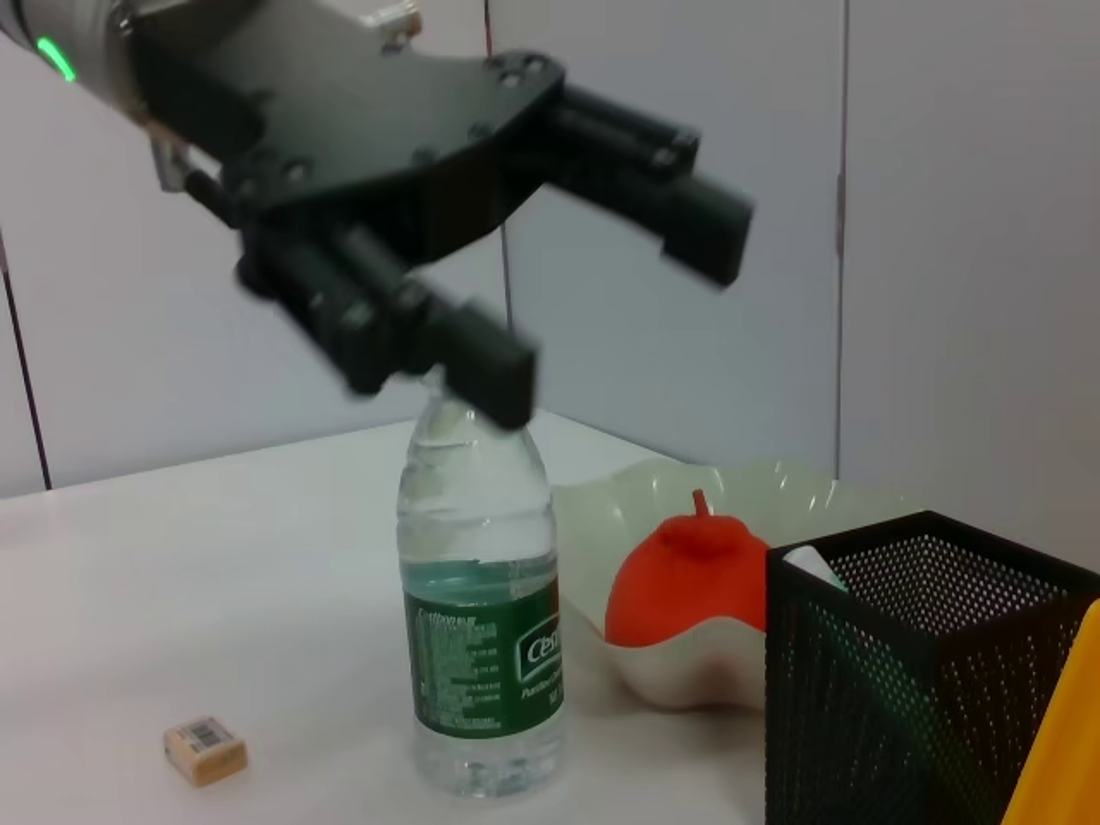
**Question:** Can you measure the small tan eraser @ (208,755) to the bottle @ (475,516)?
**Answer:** Roughly 6.0 inches

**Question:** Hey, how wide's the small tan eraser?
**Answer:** Roughly 1.0 inches

